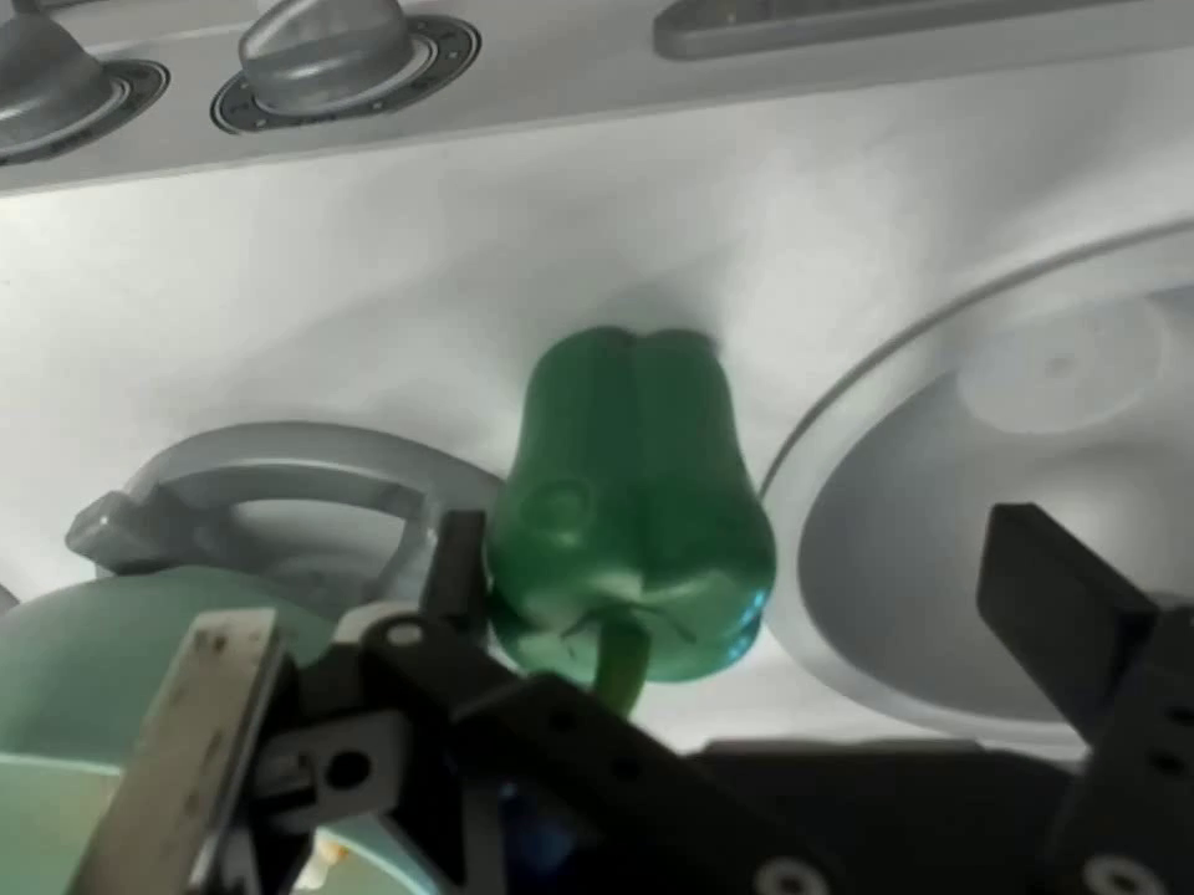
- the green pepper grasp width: 42 millimetres
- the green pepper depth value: 132 millimetres
